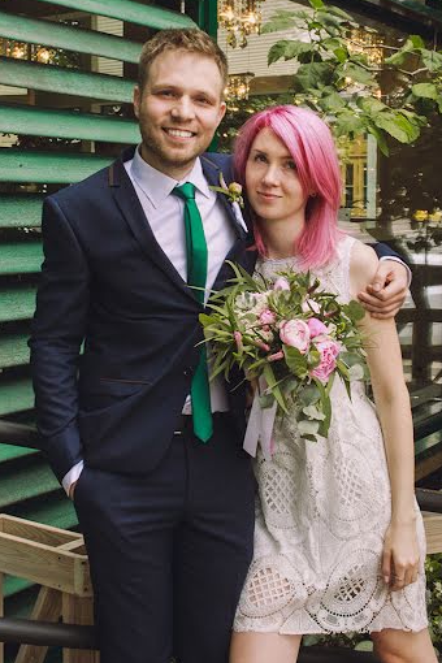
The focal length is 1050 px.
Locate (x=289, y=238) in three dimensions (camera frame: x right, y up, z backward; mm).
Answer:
(165, 225, -2540)

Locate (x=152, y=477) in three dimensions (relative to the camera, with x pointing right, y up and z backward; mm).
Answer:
(-150, -322, -2321)

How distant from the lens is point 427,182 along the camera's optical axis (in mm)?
7039

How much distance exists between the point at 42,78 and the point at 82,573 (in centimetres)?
163

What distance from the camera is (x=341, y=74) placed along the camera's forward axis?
381 centimetres

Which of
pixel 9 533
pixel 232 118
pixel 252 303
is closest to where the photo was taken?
pixel 252 303

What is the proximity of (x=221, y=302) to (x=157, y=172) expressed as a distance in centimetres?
35

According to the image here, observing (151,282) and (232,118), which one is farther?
(232,118)

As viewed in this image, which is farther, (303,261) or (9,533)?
(9,533)

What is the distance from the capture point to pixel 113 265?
2.33 m

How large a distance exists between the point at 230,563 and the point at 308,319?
1.92ft

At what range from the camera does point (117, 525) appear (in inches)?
90.2

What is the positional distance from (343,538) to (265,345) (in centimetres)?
56

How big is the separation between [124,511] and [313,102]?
1.94 meters

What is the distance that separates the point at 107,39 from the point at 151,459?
6.30 ft

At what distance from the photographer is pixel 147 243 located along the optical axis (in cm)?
233

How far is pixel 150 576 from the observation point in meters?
2.34

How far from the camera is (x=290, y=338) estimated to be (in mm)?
2148

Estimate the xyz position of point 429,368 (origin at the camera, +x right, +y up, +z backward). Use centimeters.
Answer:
(144, -25, -725)

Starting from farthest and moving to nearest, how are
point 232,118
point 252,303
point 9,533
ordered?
point 232,118 > point 9,533 > point 252,303

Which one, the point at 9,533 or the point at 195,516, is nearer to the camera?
the point at 195,516

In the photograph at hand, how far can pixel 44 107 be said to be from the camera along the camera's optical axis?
349 centimetres

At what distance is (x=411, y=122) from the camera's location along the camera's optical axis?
12.6 feet
